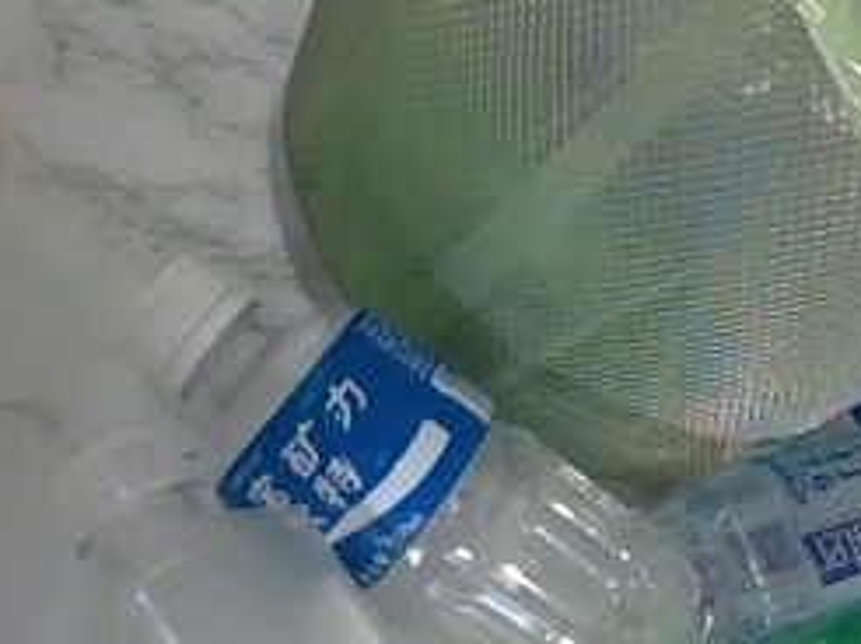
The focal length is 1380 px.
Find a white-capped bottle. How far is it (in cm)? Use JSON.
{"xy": [505, 568], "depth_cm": 34.3}
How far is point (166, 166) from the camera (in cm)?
41.2
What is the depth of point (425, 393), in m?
0.340
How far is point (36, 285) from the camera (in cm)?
37.1
